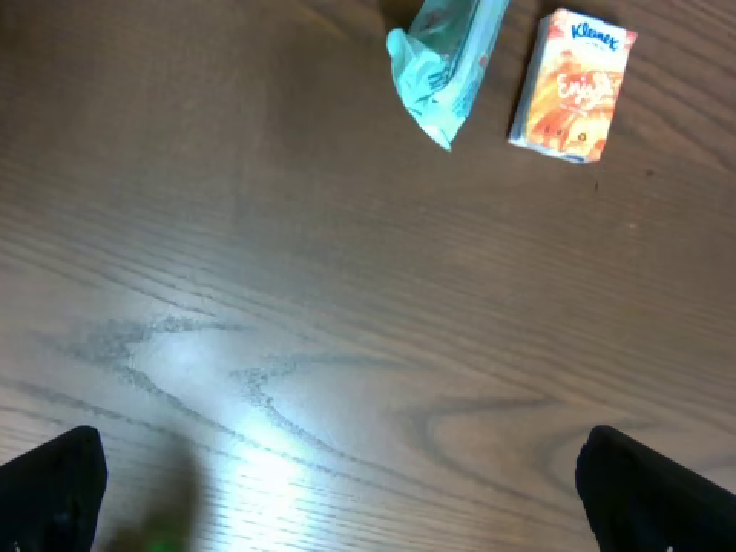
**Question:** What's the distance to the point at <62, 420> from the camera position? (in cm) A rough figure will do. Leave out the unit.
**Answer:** 30

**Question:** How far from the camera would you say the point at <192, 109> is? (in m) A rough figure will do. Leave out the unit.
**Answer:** 0.28

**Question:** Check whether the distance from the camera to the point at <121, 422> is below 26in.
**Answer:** yep

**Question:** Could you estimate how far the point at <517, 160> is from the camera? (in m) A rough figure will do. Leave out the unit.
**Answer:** 0.32

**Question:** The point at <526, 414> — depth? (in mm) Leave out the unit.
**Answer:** 352

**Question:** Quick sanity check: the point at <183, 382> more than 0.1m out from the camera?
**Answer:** yep

